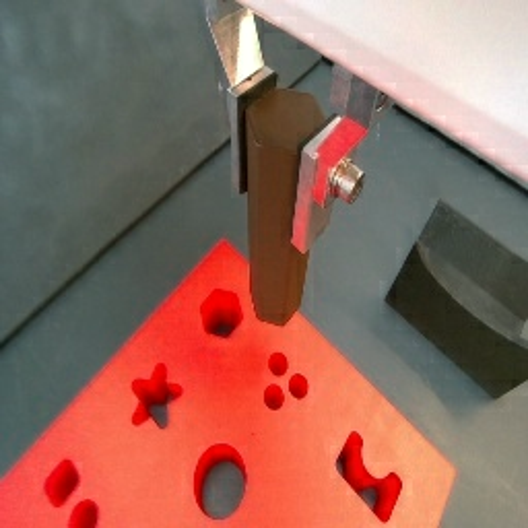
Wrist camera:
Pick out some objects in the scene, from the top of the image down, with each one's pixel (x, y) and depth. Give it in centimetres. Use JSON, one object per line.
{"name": "black curved block", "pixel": [456, 285], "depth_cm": 34.3}
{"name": "red board with holes", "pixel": [203, 382], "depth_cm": 24.6}

